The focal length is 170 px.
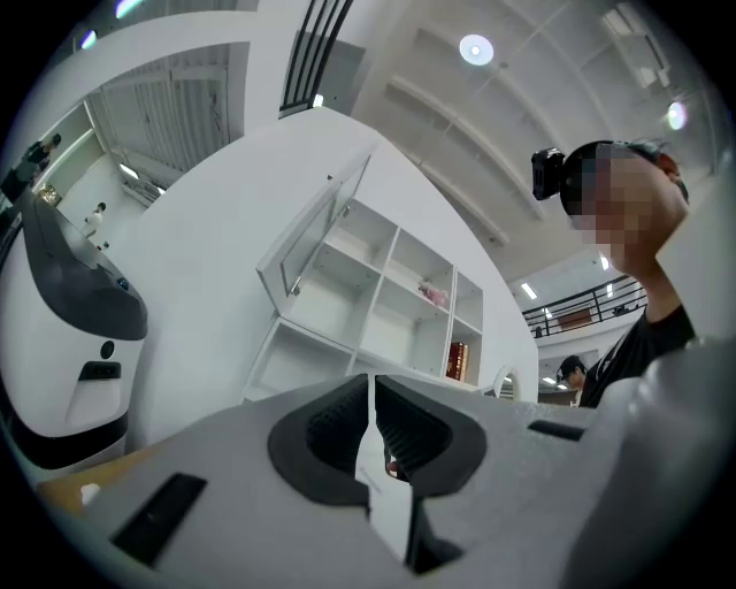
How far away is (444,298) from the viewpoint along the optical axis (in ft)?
2.553

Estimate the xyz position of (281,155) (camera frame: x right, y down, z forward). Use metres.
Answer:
(-0.673, -1.008, 1.007)

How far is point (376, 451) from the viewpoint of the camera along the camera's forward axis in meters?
0.649

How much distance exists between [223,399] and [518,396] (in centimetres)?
217.7

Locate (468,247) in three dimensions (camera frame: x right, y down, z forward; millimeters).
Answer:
(991, -444, 1612)

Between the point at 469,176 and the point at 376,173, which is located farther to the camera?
the point at 469,176

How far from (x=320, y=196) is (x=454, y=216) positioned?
184.5 centimetres

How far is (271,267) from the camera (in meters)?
0.269

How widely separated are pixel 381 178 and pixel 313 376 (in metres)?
1.563

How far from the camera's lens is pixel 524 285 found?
14.447 ft

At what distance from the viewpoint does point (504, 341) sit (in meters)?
1.392

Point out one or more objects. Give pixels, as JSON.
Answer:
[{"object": "open cabinet door", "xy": [308, 241]}]

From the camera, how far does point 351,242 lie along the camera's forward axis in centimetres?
98.7

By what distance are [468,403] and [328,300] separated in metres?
0.791

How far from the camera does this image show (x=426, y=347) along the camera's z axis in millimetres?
833

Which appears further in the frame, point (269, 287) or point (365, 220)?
point (365, 220)

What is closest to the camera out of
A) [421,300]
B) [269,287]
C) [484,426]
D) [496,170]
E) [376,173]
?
[484,426]

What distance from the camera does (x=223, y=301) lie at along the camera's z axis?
60.5 centimetres
